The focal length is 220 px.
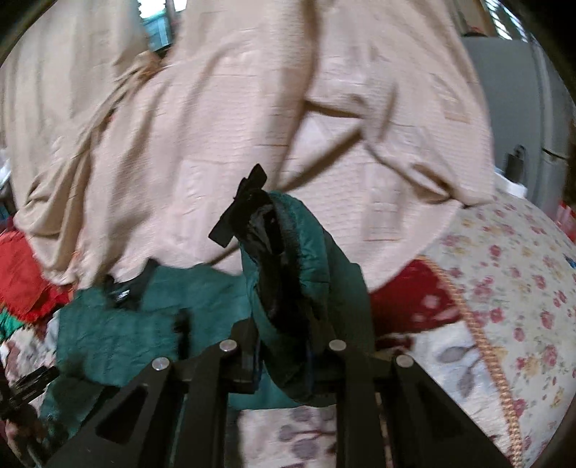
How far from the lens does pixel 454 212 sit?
29.0 cm

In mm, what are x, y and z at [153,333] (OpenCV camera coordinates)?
(-198, 138, 290)

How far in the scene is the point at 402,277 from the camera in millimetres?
287

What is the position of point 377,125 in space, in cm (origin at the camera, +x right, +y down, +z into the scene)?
(14.8, -17.9, 27.0)

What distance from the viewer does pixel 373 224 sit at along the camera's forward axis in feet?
1.018

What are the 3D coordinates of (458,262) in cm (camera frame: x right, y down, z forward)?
(27.0, 2.5, 24.8)

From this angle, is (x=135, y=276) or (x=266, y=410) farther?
(x=135, y=276)

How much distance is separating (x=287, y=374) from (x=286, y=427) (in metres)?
0.188

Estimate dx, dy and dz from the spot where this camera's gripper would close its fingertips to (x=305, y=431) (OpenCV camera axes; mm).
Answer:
(31, 182, 61)

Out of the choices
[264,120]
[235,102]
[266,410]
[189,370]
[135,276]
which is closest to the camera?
[189,370]

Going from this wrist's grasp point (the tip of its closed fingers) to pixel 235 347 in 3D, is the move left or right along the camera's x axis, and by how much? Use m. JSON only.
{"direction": "left", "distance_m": 0.018}

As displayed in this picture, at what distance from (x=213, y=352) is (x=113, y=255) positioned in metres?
0.469

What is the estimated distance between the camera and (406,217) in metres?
0.323

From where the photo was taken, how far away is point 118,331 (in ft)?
0.942

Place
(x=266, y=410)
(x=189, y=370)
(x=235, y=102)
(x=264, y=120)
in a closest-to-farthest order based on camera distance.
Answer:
(x=189, y=370), (x=266, y=410), (x=264, y=120), (x=235, y=102)

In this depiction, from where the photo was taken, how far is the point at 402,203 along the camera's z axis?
0.311 m

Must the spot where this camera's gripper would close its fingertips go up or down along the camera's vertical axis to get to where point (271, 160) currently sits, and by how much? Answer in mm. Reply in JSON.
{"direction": "up", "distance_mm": 160}

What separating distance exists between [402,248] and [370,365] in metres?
0.296

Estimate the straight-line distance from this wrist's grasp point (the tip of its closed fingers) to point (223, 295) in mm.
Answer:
187

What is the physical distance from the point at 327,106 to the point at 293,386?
0.351 meters

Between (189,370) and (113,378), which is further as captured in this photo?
(113,378)

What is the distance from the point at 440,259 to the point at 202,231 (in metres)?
0.388

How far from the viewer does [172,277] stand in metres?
0.350

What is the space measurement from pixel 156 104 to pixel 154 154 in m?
0.116

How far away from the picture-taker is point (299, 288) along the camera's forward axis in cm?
9.8

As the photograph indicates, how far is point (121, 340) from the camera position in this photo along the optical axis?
27.6 cm
